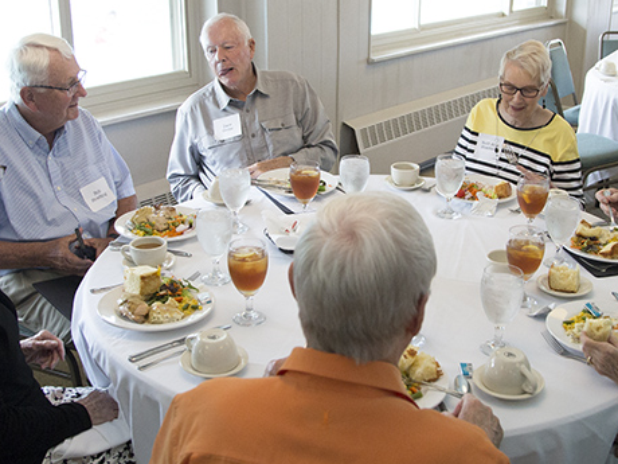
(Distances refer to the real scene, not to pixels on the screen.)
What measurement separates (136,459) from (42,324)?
0.99 metres

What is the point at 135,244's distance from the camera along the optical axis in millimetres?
2107

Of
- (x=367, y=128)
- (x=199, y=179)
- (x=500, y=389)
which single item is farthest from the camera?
(x=367, y=128)

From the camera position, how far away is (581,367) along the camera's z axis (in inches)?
62.2

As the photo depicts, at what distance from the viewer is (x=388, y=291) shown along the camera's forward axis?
3.16 ft

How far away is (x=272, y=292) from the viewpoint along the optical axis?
76.9 inches

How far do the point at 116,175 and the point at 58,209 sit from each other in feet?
1.15

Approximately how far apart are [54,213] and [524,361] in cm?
187

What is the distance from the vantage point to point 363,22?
4779 mm

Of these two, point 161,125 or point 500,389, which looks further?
point 161,125

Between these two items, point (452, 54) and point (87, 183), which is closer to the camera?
point (87, 183)

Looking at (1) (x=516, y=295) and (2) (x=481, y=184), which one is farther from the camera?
(2) (x=481, y=184)

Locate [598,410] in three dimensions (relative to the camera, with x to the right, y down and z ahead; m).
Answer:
(0.59, 0.36, 1.44)

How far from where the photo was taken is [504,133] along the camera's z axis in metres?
2.94

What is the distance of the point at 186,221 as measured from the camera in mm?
2352

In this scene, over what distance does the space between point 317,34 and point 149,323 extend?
10.1ft

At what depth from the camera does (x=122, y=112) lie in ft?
13.0

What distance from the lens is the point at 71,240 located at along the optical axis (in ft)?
8.71

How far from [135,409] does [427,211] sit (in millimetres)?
1224

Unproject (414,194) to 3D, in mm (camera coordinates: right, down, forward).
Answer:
(381, -135, 2653)

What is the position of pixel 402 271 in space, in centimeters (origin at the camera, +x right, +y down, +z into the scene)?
(12, 5, 97)

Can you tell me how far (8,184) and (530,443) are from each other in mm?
1999

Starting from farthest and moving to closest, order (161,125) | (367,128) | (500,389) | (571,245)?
1. (367,128)
2. (161,125)
3. (571,245)
4. (500,389)
